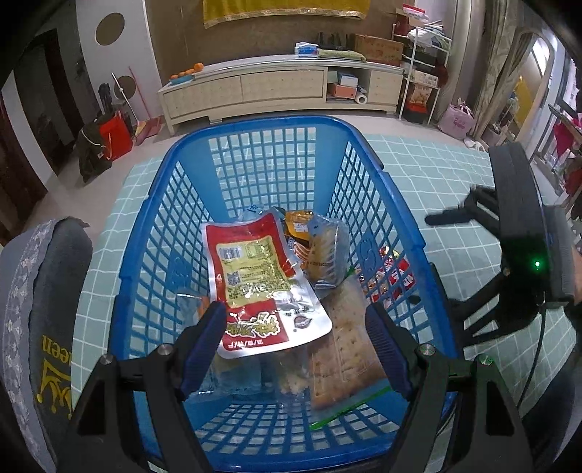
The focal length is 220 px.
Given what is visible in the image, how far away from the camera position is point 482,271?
215 mm

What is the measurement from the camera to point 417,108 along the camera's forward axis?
1.270 metres

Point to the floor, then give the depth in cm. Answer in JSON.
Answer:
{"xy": [124, 162], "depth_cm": 122.5}

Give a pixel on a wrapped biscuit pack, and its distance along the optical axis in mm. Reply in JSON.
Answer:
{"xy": [326, 251], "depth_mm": 174}

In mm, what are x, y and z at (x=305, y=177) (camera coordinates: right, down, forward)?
(13, -74, 238)

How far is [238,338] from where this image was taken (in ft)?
0.447

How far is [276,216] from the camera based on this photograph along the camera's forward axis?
22.2 centimetres

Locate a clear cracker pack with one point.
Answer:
[346, 349]

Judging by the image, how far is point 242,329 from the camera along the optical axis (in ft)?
0.468

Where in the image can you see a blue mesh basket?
(254, 126)

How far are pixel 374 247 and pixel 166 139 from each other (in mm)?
1709

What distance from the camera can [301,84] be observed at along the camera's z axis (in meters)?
1.172

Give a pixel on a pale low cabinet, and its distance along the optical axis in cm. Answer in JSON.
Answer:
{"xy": [283, 87], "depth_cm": 117.6}

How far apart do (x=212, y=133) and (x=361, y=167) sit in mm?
144

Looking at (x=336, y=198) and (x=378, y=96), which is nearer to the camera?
(x=336, y=198)

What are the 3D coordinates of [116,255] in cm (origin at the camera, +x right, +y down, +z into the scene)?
(-25.9, 1.5, 25.0)

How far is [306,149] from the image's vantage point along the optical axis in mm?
213

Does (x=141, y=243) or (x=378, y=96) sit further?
(x=378, y=96)

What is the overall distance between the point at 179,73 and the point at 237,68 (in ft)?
1.436

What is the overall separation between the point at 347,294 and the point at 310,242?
53mm

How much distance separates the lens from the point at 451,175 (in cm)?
32.3

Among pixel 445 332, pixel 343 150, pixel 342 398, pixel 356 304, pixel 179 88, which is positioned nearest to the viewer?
pixel 445 332

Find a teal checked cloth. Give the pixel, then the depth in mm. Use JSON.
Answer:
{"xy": [437, 174], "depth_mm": 324}
